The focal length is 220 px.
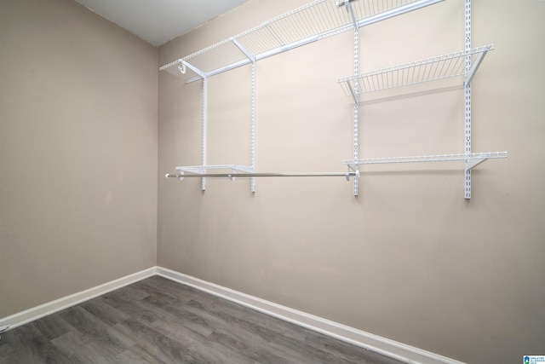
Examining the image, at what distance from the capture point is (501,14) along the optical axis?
115 cm

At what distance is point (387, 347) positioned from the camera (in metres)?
1.37

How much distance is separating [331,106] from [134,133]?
2075 mm

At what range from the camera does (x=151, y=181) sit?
8.29ft

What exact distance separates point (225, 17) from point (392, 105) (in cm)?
173

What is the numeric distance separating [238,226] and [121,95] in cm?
182

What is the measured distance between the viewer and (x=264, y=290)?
1826 mm

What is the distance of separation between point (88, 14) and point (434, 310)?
3.57 meters

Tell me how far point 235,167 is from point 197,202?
832 millimetres

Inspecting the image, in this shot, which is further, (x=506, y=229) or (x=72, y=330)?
(x=72, y=330)

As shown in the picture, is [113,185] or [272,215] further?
[113,185]

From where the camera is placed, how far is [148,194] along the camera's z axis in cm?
250

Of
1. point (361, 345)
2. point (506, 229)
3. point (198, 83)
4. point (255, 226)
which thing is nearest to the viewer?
point (506, 229)

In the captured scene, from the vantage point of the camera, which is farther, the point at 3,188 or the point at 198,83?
the point at 198,83

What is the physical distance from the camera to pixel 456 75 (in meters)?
1.21

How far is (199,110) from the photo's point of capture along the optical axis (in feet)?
7.33

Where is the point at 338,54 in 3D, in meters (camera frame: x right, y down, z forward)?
(0.47, -0.90, 1.55)

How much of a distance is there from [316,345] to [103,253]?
207cm

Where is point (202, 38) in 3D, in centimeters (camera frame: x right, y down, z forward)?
(-71, -144, 221)

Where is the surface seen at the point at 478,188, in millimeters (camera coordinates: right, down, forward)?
(1117, 37, 1189)

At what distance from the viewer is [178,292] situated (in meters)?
2.12

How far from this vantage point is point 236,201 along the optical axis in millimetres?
1986

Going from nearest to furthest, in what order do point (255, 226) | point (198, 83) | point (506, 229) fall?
1. point (506, 229)
2. point (255, 226)
3. point (198, 83)
